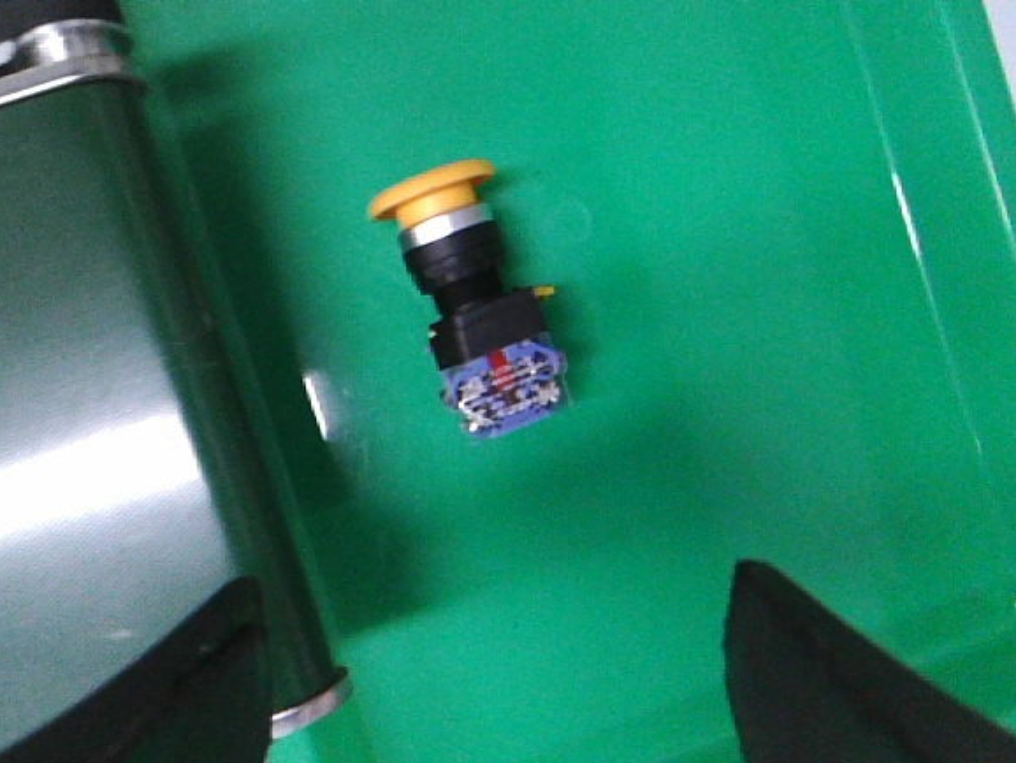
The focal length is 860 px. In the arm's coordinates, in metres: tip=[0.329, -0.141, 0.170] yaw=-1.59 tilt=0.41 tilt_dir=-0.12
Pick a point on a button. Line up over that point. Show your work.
Button: at (466, 299)
Spot straight below the gripper: (487, 528)
Gap right in the picture ≈ -0.005 m
Gap up in the picture ≈ 0.067 m
Picture right, in the arm's axes = (cos(yaw), sin(yaw)) = (cos(-1.59), sin(-1.59)) = (-0.019, -1.000)
Picture up, in the arm's axes = (-sin(yaw), cos(yaw)) = (1.000, -0.019)
Move = gap right · picture right + gap up · picture up = -0.005 · (-0.019, -1.000) + 0.067 · (1.000, -0.019) = (0.067, 0.004) m
New position = tip + move = (0.329, -0.141) + (0.067, 0.004) = (0.396, -0.137) m
Distance to move = √(0.067² + 0.004²) = 0.067 m
Lined up before moving (within 0.02 m)? 0.067 ≥ 0.02, so no
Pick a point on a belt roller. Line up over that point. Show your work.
Belt roller: at (58, 389)
Spot straight below the gripper: (487, 528)
Gap right in the picture ≈ -0.098 m
Gap up in the picture ≈ 0.041 m
Picture right, in the arm's axes = (cos(yaw), sin(yaw)) = (cos(-1.59), sin(-1.59)) = (-0.019, -1.000)
Picture up, in the arm's axes = (-sin(yaw), cos(yaw)) = (1.000, -0.019)
Move = gap right · picture right + gap up · picture up = -0.098 · (-0.019, -1.000) + 0.041 · (1.000, -0.019) = (0.043, 0.097) m
New position = tip + move = (0.329, -0.141) + (0.043, 0.097) = (0.372, -0.044) m
Distance to move = √(0.043² + 0.097²) = 0.106 m
Lined up before moving (within 0.02 m)? 0.106 ≥ 0.02, so no
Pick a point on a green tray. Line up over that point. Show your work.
Green tray: at (779, 264)
Spot straight below the gripper: (487, 528)
Gap right in the picture ≈ 0.094 m
Gap up in the picture ≈ 0.083 m
Picture right, in the arm's axes = (cos(yaw), sin(yaw)) = (cos(-1.59), sin(-1.59)) = (-0.019, -1.000)
Picture up, in the arm's axes = (-sin(yaw), cos(yaw)) = (1.000, -0.019)
Move = gap right · picture right + gap up · picture up = 0.094 · (-0.019, -1.000) + 0.083 · (1.000, -0.019) = (0.081, -0.096) m
New position = tip + move = (0.329, -0.141) + (0.081, -0.096) = (0.410, -0.237) m
Distance to move = √(0.081² + (-0.096)²) = 0.126 m
Lined up before moving (within 0.02 m)? 0.126 ≥ 0.02, so no
